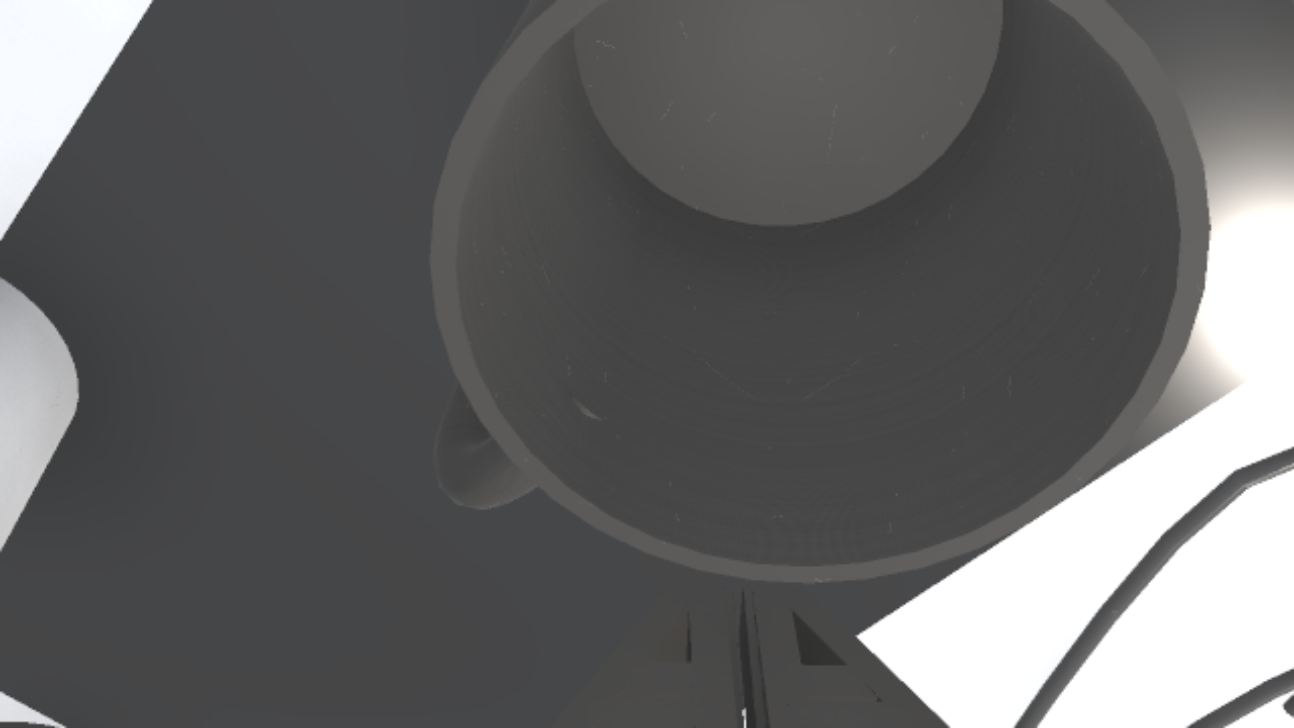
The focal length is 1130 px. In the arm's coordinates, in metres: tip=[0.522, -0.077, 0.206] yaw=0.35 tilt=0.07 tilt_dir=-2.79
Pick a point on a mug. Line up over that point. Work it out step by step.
Mug: pixel (811, 271)
Going straight down, the gripper lands at: (743, 113)
Error right in the image ≈ 0.015 m
Error up in the image ≈ -0.024 m
Image right, in the arm's axes = (cos(yaw), sin(yaw)) = (cos(0.35), sin(0.35)) = (0.939, 0.343)
Image up, in the arm's axes = (-sin(yaw), cos(yaw)) = (-0.343, 0.939)
Move = error right × image right + error up × image up = 0.015 × (0.939, 0.343) + (-0.024) × (-0.343, 0.939) = (0.022, -0.017) m
Target = tip + move = (0.522, -0.077) + (0.022, -0.017) = (0.544, -0.094) m
Distance to move = √(0.022² + (-0.017)²) = 0.028 m
Lined up already (within 0.02 m)? 0.028 ≥ 0.02, so no
